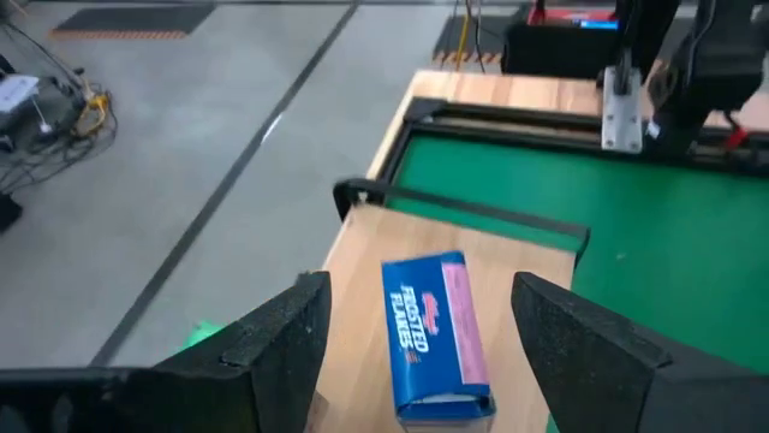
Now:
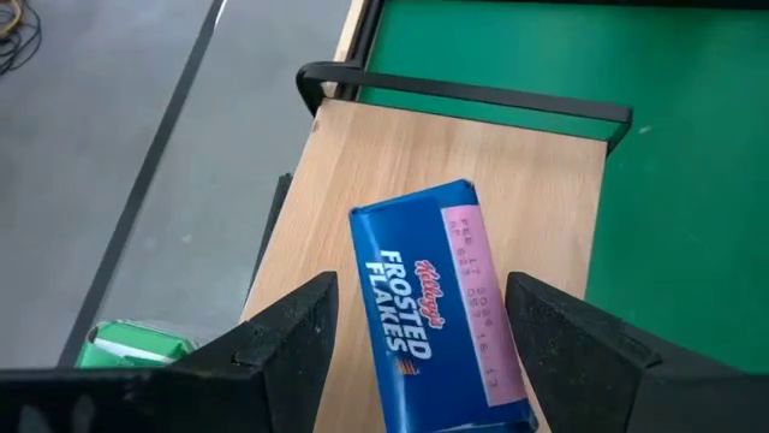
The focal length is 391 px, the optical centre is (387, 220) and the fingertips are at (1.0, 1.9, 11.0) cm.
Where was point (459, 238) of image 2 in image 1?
[452, 283]
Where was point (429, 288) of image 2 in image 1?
[430, 311]
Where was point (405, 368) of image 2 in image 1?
[411, 357]
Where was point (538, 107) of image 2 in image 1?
[523, 223]
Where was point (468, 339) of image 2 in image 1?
[452, 342]
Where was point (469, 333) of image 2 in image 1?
[453, 338]
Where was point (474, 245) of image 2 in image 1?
[460, 289]
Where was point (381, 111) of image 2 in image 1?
[403, 215]
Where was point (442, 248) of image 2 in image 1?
[441, 288]
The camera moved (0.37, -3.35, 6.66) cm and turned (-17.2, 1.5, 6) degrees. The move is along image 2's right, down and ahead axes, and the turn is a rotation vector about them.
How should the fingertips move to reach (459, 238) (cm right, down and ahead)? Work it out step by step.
Match in image 1: (452, 283)
Lens distortion: small
Corrected for the turn = (452, 283) rotated by (17.2, -1.5, -6) degrees = (441, 158)
Parallax in y = 158 - 238 = -80 px
Pixels from centre = 158 - 220 = -62 px
Depth = (focal length * move down - pixels from centre * move ahead) / parallax = (391 * (-3.35) - (-62) * 6.66) / (-80) = (-1309.85 - (-412.92)) / (-80) = -896.93 / (-80) = 11.2 cm
Right of the camera = (x - centre x) * depth / focal length = (459 - 387) * 11.2 / 391 = 2.1 cm
Down from the camera = (y - centre y) * depth / focal length = (238 - 220) * 11.2 / 391 = 0.5 cm
Offset = (right, down, depth) - fingertips = (2.1, 0.5, 11.2) - (1.0, 1.9, 11.0) = (1.1, -1.4, 0.2) cm
Between the fingers? maybe
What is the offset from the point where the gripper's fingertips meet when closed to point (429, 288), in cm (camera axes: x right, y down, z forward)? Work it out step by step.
Match in image 1: (430, 311)
Lens distortion: small
Corrected for the turn = (430, 311) rotated by (17.2, -1.5, -6) degrees = (422, 188)
Parallax in y = 188 - 288 = -100 px
Pixels from centre = 188 - 220 = -32 px
Depth = (focal length * move down - pixels from centre * move ahead) / parallax = (391 * (-3.35) - (-32) * 6.66) / (-100) = (-1309.85 - (-213.12)) / (-100) = -1096.73 / (-100) = 11.0 cm
Right of the camera = (x - centre x) * depth / focal length = (429 - 387) * 11.0 / 391 = 1.2 cm
Down from the camera = (y - centre y) * depth / focal length = (288 - 220) * 11.0 / 391 = 1.9 cm
Offset = (right, down, depth) - fingertips = (1.2, 1.9, 11.0) - (1.0, 1.9, 11.0) = (0.2, 0.0, 0.0) cm
Between the fingers? yes
